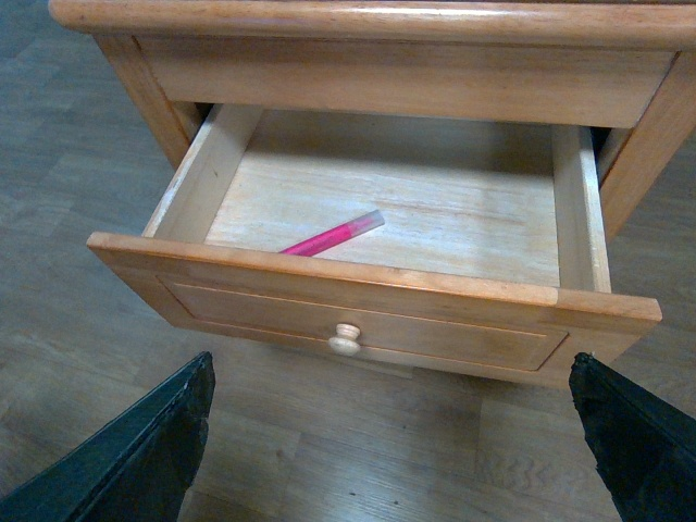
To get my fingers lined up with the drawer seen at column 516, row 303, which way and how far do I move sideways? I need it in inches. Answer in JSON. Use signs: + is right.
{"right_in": 3.5}

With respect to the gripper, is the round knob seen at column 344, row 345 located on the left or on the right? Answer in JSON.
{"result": "left"}

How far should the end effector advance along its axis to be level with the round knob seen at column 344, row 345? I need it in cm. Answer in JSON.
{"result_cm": 16.8}

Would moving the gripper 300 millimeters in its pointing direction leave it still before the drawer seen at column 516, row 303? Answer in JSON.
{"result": false}

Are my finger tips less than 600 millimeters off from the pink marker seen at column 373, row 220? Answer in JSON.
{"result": true}

